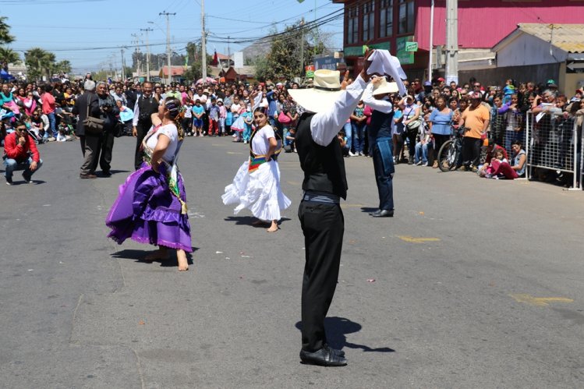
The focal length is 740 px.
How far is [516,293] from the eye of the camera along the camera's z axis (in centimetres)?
688

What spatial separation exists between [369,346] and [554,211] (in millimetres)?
7534

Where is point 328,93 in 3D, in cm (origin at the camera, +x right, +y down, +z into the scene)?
(25, -69, 506)

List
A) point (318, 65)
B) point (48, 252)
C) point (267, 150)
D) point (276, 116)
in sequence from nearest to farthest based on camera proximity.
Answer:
1. point (48, 252)
2. point (267, 150)
3. point (276, 116)
4. point (318, 65)

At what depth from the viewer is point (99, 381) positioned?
15.1ft

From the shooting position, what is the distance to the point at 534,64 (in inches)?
1059

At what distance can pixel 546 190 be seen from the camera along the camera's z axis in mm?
14102

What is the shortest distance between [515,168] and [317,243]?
11.7m

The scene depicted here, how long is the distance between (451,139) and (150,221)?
11.3m

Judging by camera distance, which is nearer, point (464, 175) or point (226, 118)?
point (464, 175)

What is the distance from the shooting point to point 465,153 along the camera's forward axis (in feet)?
56.6

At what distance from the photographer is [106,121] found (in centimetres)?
1521

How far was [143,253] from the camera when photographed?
8352mm

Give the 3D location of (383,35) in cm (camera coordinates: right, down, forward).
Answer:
(551, -960, 4453)

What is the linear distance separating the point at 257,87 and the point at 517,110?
51.4 feet

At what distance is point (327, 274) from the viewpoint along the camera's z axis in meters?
4.98

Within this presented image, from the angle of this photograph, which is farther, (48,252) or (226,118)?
(226,118)

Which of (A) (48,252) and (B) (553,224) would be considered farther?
(B) (553,224)

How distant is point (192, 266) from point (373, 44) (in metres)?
39.5

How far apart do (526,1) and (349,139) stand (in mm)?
23791

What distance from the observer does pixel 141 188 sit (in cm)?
759

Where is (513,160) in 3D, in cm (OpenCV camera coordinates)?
(487, -74, 1623)

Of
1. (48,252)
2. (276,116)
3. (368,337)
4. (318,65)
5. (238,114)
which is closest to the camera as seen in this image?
(368,337)
